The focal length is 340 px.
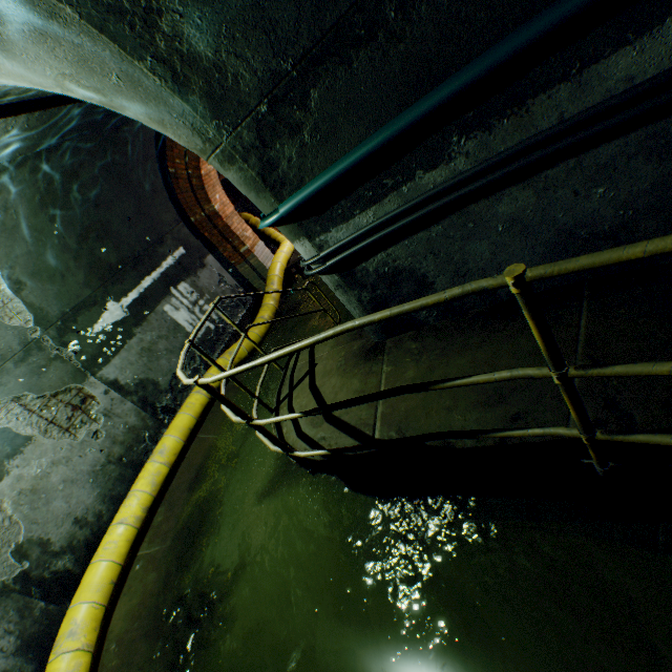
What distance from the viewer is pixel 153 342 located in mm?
6527

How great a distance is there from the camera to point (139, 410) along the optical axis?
5.89 metres

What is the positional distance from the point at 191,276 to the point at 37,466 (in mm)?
4608

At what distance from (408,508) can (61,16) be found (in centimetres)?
402

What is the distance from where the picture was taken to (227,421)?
626 cm

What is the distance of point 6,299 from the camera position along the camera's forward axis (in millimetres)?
4656

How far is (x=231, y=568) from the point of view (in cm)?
398

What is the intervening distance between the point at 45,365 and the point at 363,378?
4.89 m

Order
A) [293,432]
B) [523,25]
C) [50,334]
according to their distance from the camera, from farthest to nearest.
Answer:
1. [50,334]
2. [293,432]
3. [523,25]

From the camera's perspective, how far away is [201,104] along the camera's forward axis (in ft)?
7.16

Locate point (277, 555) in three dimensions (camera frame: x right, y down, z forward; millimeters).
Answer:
(-642, 2423, 3701)

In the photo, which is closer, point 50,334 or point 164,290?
point 50,334

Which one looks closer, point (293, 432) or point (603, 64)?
point (603, 64)

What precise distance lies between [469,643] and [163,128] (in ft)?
13.5

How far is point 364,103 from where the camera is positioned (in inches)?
82.1

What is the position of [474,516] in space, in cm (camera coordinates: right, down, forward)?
(109, 143, 266)

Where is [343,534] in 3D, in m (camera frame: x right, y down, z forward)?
(0.08, 2.01, 3.39)

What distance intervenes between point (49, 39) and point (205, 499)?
5.19 meters

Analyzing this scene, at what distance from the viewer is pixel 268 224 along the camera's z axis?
2713 mm

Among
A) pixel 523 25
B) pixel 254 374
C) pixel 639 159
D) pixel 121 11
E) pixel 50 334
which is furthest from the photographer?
pixel 254 374

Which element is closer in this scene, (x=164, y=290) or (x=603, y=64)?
(x=603, y=64)

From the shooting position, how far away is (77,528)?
4.51 m

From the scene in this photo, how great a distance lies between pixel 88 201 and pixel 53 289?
63.9 inches
